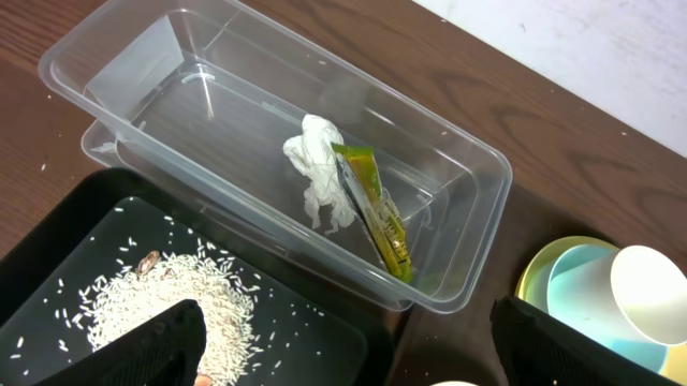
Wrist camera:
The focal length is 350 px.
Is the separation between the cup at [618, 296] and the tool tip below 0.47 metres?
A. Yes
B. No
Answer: A. Yes
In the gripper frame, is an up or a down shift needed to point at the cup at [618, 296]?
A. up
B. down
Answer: B. down
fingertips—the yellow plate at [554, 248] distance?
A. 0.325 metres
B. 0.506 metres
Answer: A. 0.325 metres
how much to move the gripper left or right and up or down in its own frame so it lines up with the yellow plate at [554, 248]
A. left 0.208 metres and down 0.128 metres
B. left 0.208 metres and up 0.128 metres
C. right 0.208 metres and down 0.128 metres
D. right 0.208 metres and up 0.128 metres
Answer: C. right 0.208 metres and down 0.128 metres
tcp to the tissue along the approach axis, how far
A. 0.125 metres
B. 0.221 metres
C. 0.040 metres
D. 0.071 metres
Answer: B. 0.221 metres
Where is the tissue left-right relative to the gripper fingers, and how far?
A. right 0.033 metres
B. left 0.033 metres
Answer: B. left 0.033 metres
